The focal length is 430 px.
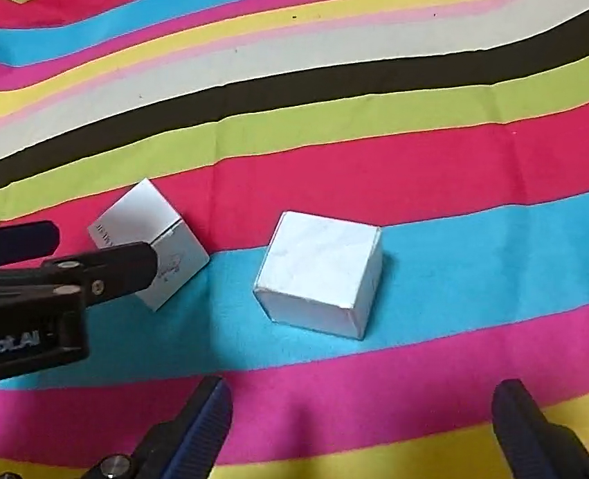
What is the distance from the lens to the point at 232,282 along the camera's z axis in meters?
0.215

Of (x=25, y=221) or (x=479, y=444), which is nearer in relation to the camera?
(x=479, y=444)

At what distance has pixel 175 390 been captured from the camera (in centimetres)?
18.8

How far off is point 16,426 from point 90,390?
0.062 meters

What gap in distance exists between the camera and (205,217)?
24.2 centimetres

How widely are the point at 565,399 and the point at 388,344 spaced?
0.280 feet

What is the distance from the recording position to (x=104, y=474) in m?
0.072

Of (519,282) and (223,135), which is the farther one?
(223,135)

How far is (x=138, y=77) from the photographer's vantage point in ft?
1.163

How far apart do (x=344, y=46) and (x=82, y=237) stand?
24.1cm

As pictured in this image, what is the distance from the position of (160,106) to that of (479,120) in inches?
9.30

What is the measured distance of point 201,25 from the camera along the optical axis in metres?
0.390

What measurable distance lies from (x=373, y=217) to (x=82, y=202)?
0.199 m

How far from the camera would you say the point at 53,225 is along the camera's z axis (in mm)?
206

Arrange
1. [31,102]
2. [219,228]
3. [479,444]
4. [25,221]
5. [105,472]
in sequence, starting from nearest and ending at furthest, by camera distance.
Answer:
[105,472], [479,444], [219,228], [25,221], [31,102]

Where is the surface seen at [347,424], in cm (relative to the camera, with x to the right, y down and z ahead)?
(2.0, 7.7, 16.5)

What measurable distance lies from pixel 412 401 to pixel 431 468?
0.030 metres

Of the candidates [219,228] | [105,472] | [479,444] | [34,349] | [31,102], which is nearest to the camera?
[105,472]

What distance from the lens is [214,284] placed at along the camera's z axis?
21.6cm

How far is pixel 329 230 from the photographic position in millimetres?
178

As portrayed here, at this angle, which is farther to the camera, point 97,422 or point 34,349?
point 97,422

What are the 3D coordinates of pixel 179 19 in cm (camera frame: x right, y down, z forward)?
(-13.2, -23.8, 41.0)

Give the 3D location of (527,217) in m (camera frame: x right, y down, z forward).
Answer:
(0.123, -0.013, 0.202)
